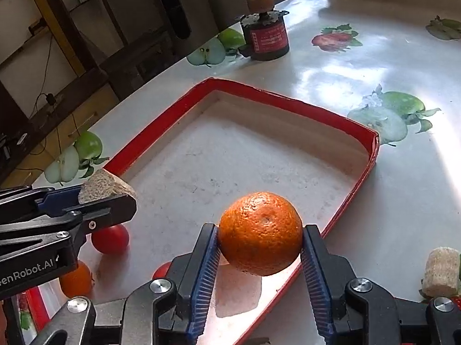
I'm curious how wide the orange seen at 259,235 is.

3.3 cm.

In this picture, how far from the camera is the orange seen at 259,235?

10.6 cm.

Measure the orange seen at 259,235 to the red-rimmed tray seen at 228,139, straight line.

18.0 cm.

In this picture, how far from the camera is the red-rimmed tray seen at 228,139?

27.7 cm.

